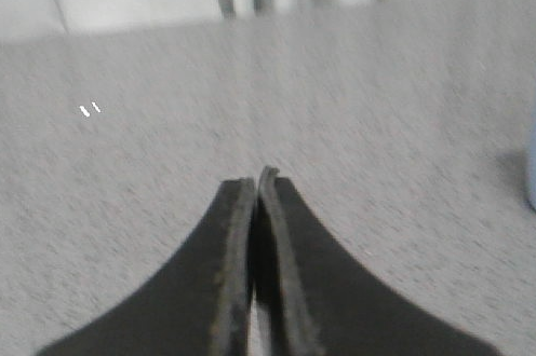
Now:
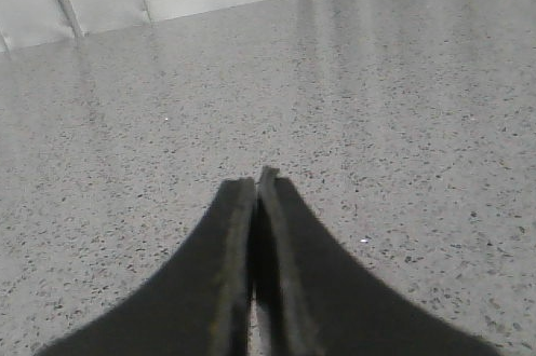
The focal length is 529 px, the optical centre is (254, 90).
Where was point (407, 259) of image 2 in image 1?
out of view
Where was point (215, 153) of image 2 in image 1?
[131, 257]
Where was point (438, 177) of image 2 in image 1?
hidden
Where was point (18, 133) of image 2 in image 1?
out of view
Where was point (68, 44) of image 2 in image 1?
out of view
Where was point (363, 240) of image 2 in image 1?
out of view
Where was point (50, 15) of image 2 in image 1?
out of view
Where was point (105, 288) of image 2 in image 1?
out of view
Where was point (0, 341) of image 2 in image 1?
out of view
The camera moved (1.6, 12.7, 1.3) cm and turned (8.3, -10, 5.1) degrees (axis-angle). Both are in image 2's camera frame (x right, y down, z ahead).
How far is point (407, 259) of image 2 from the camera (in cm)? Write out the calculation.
Same point in image 1: out of view, so can't triangulate
Depth by eye ~ 21.9 cm
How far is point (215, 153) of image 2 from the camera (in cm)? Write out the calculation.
Same point in image 1: (131, 257)
Lens distortion: small
With the camera's turn undone = (131, 257) rotated by (-8.3, 10, -5.1) degrees = (240, 348)
Parallax in y = 348 - 153 = 195 px
Pixels from centre = 348 - 90 = 258 px
Depth = (focal length * move down - pixels from centre * move ahead) / parallax = (529 * 12.7 - 258 * 1.3) / 195 = (6718.3 - 335.4) / 195 = 6382.9 / 195 = 32.7 cm
